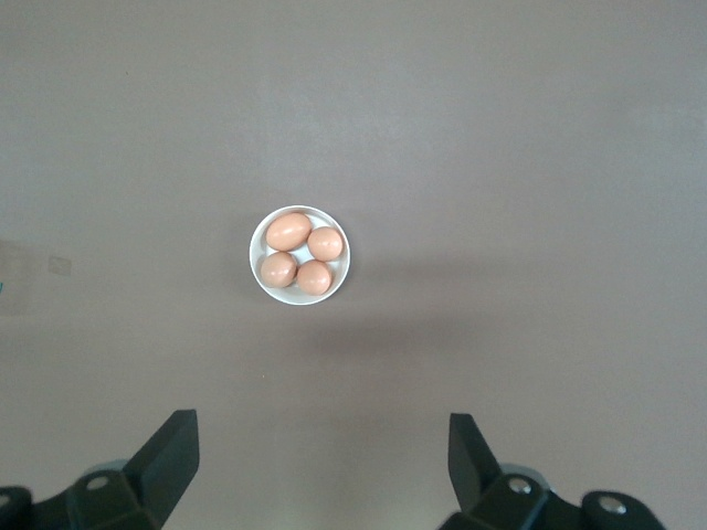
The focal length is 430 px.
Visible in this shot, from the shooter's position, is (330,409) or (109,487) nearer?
(109,487)

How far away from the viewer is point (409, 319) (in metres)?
0.569

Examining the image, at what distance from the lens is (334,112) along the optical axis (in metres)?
0.522

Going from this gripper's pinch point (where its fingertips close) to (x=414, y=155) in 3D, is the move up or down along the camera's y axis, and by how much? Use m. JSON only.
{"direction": "up", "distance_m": 0.198}

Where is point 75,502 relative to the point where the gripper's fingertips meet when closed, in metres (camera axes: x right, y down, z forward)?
(-0.055, -0.005, -0.065)

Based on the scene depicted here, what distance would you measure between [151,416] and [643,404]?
68.7cm

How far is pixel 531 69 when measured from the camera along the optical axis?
0.512 m

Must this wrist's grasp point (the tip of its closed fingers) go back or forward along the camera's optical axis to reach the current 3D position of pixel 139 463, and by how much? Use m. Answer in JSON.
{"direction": "back", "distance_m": 0.049}

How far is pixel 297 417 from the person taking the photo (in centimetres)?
59.5

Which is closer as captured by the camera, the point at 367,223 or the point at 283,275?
the point at 283,275

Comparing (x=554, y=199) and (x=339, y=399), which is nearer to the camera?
(x=554, y=199)

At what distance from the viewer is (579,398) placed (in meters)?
0.589

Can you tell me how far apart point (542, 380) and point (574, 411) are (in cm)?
6.7

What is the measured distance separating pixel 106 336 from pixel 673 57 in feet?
2.626

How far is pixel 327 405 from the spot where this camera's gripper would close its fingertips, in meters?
0.449

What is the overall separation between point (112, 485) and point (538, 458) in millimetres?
632

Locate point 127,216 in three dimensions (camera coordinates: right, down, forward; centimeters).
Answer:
(-29.4, -6.4, 54.6)

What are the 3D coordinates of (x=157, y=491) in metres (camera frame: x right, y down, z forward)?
(-0.056, 0.063, 0.119)

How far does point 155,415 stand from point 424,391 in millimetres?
378

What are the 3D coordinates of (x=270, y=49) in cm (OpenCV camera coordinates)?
(-10.3, -26.1, 51.0)

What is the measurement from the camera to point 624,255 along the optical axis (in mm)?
553

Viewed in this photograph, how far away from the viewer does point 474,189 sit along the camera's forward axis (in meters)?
0.538

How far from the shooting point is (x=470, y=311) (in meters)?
0.567

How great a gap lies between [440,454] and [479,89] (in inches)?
19.30

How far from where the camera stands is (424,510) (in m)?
0.619
